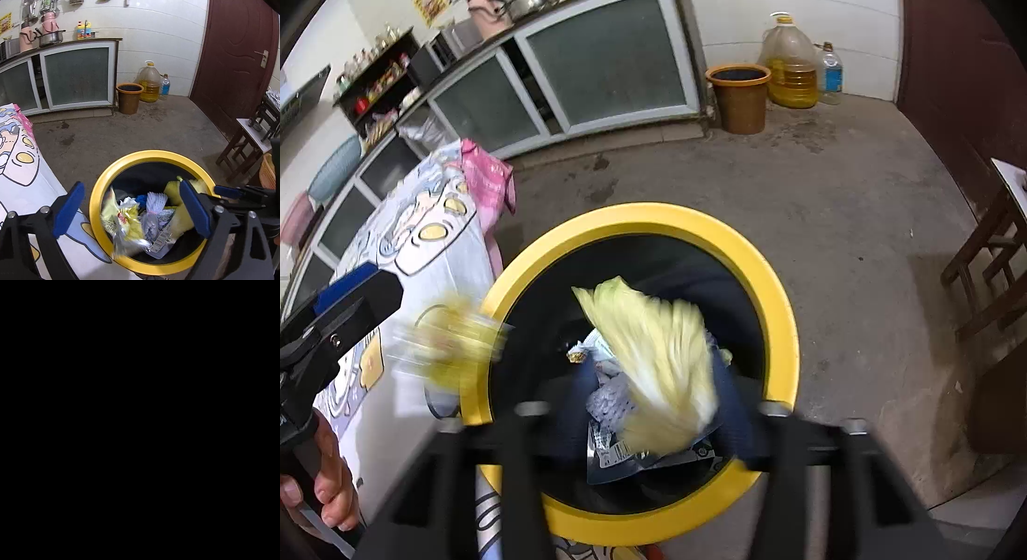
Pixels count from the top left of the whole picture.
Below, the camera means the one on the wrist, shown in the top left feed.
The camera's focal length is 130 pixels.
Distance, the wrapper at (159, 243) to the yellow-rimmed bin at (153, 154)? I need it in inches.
8.7 in
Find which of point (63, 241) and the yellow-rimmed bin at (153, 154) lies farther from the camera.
The yellow-rimmed bin at (153, 154)
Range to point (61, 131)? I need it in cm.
103.0 cm
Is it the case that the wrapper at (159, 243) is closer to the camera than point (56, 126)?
Yes
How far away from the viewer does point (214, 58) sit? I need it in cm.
123.5 cm
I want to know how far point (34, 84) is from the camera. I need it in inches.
32.0 in
